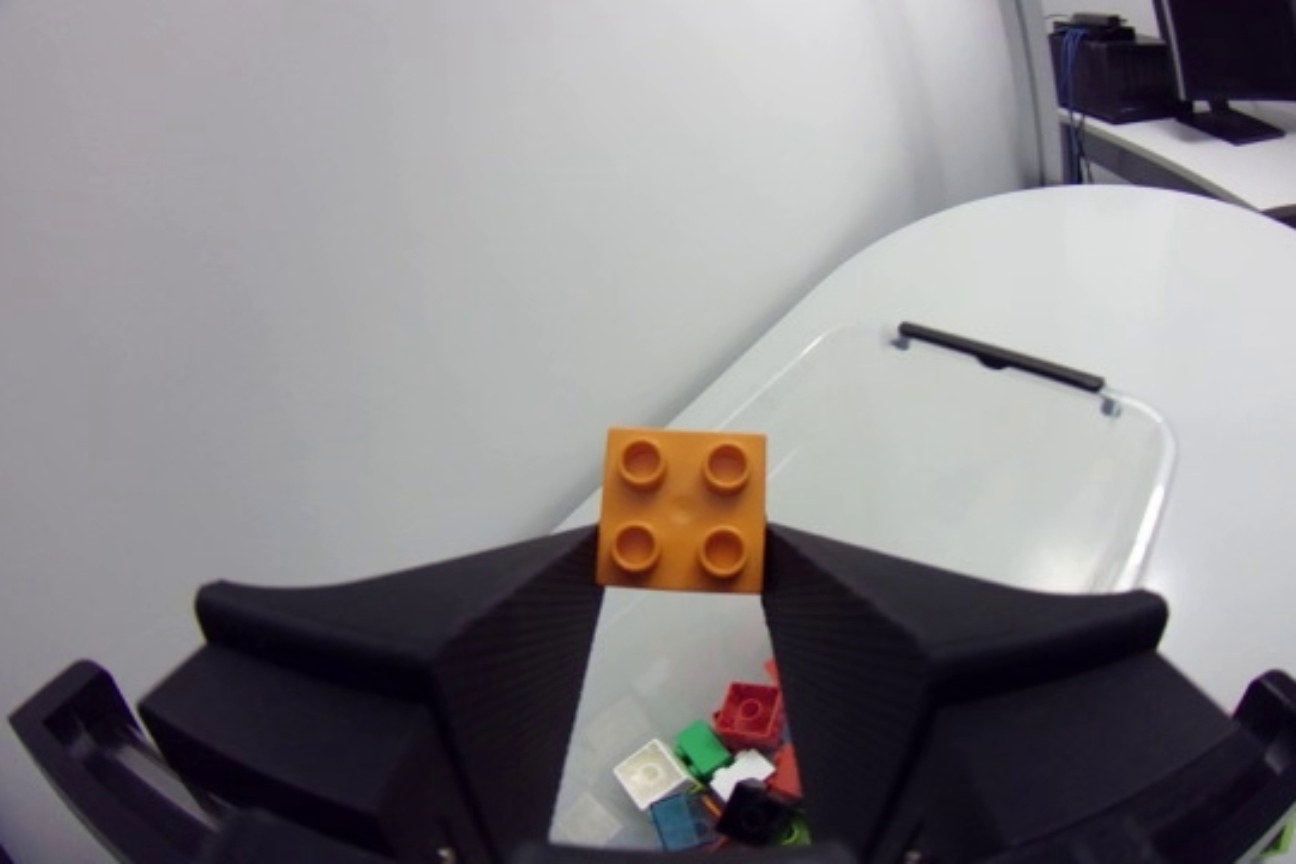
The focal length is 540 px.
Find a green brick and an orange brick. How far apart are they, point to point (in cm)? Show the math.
Green brick: pixel (699, 752), depth: about 25.3 cm
Orange brick: pixel (685, 478), depth: about 10.0 cm
Difference in the image plane: about 18.3 cm
Depth difference = 25.3 - 10.0 = 15.3 cm
Distance = sqrt(difference in the image plane^2 + depth difference^2) = sqrt(18.3^2 + 15.3^2) = 23.9 cm
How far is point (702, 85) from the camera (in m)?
0.498
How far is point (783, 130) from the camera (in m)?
0.592
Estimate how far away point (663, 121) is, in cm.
47.9
